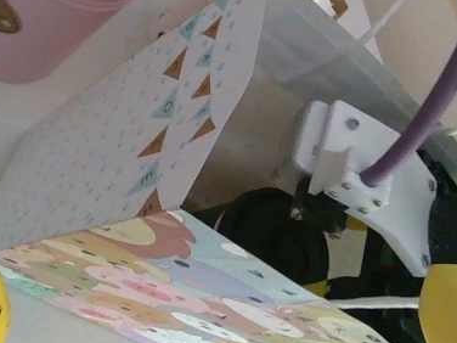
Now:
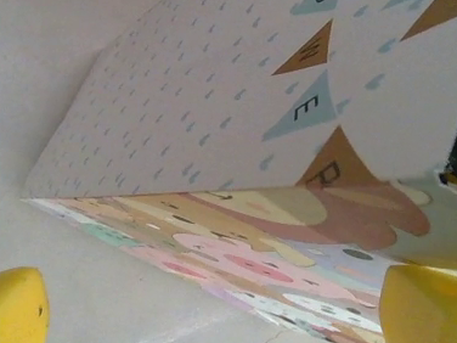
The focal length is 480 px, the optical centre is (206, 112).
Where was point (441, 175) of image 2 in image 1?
on the gripper
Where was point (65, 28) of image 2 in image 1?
out of view
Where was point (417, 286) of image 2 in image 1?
on the gripper
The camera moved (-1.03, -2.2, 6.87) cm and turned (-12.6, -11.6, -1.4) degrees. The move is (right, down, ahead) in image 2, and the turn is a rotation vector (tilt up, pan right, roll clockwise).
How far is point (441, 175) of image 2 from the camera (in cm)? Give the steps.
In image 1: it moves with the camera, so can't triangulate
Estimated depth ≈ 6.5 cm
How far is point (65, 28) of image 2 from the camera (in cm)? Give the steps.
In image 1: out of view, so can't triangulate
Estimated depth ≈ 31.2 cm
